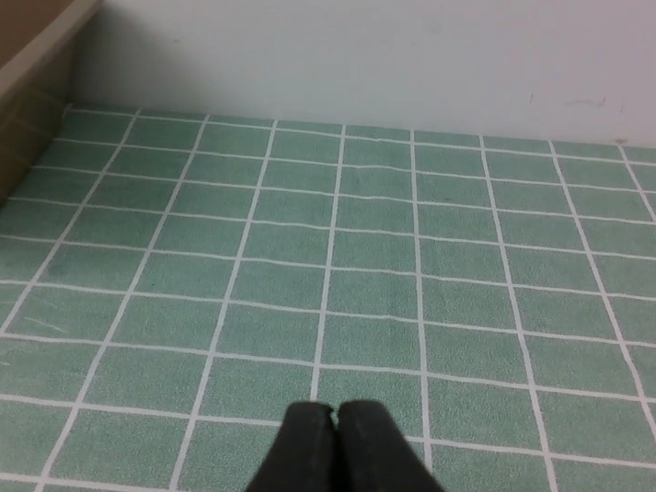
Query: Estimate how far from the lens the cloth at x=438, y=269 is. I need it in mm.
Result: I'd say 448 mm.
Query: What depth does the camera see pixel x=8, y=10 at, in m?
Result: Maybe 0.531 m.
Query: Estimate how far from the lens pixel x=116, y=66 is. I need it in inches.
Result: The depth is 22.8 in.
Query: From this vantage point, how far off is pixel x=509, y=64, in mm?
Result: The camera is 566 mm from pixel x=509, y=64.
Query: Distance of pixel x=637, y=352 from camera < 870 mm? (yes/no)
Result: yes
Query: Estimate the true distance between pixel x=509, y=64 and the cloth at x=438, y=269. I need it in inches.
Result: Around 7.5 in, point to point.
